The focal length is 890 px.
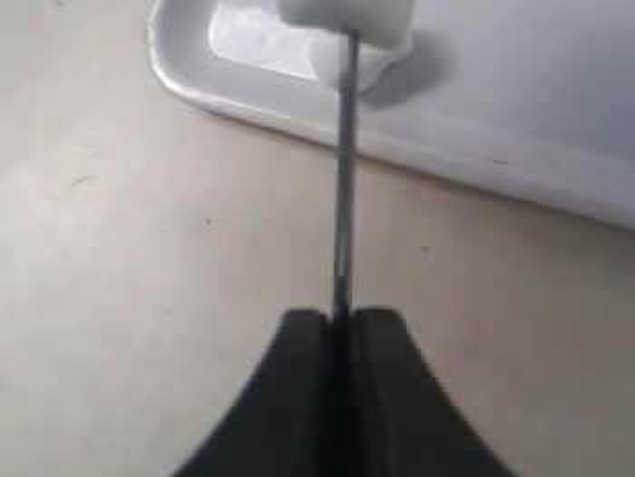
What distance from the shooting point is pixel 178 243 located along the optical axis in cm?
28.8

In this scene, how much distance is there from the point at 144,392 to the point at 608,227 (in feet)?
0.476

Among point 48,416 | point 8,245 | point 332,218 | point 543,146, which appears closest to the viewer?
point 543,146

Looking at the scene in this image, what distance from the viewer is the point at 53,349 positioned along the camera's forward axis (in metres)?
0.298

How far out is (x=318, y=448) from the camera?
0.288 ft

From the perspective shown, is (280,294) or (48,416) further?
(48,416)

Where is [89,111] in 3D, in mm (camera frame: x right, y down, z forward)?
(-81, -45, 317)

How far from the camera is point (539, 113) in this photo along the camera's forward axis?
24.8cm

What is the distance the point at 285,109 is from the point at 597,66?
0.094 meters

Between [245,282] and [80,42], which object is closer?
[245,282]

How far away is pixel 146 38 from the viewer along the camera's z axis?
1.033 feet

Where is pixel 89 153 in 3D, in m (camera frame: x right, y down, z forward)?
(-0.079, -0.030, 0.312)

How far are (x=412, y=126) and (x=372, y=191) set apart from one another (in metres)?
0.023

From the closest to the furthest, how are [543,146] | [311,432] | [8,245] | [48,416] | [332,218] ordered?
[311,432] → [543,146] → [332,218] → [48,416] → [8,245]

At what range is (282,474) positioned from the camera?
0.080 m

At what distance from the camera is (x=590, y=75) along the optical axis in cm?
24.5

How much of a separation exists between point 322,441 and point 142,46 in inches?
9.74

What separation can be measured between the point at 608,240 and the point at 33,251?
0.620 ft

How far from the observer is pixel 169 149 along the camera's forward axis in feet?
0.979

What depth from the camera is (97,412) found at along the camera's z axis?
11.24 inches

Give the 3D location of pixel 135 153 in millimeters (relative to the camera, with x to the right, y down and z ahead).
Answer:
(-62, -29, 304)

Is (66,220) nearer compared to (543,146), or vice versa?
(543,146)

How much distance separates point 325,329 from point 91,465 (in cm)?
19.3
